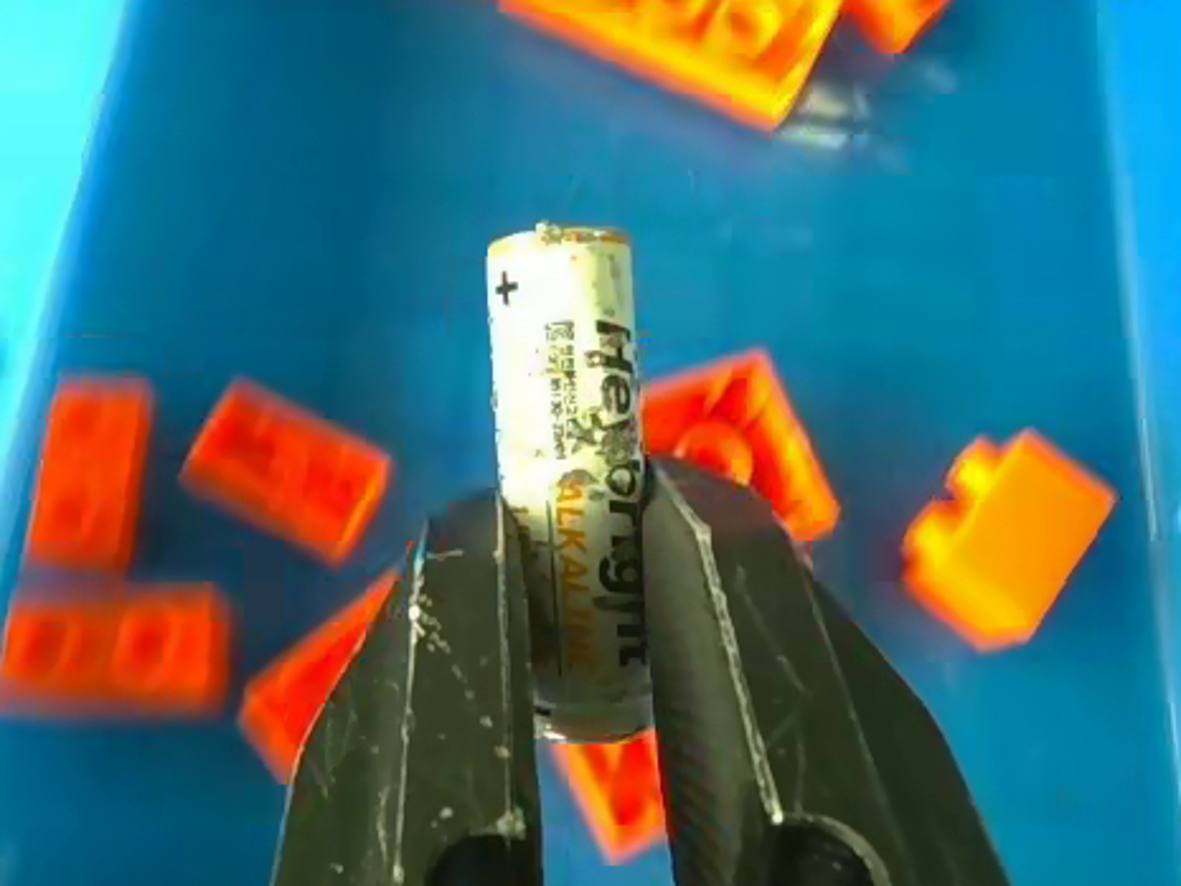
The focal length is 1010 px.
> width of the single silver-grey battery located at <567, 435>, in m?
0.014
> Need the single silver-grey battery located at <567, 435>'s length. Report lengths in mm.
49
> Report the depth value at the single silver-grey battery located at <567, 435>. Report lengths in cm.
9.3
